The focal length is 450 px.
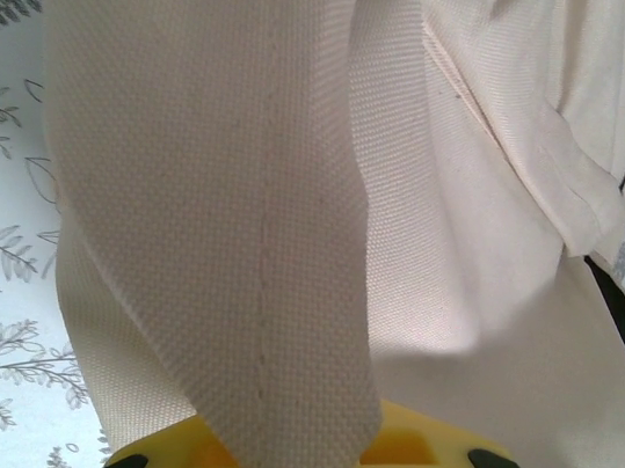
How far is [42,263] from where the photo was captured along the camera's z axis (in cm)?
14.7

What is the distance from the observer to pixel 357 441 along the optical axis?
63 mm

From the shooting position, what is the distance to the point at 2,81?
0.432 ft

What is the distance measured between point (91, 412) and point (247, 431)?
0.450 ft

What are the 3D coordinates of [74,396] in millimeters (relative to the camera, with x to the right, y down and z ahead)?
(-87, 60, 162)

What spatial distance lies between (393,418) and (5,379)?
139mm

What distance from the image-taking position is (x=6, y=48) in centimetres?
13.0

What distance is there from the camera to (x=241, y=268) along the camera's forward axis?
0.066 meters

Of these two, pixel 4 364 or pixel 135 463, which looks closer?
pixel 135 463

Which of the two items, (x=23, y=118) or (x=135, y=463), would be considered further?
(x=23, y=118)

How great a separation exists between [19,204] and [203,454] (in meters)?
0.114

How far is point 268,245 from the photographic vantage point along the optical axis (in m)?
0.068

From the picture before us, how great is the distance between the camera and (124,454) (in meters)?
0.062

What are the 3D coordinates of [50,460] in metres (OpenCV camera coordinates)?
(-0.096, 0.083, 0.160)

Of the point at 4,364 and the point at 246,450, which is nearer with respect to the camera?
the point at 246,450

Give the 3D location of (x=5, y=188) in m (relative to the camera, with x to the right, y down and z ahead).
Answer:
(-0.096, -0.014, 0.137)

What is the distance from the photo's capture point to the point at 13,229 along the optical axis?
14.0cm

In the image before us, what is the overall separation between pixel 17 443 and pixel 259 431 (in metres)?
0.141

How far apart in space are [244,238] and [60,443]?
0.147 m

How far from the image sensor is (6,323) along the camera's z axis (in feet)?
0.471
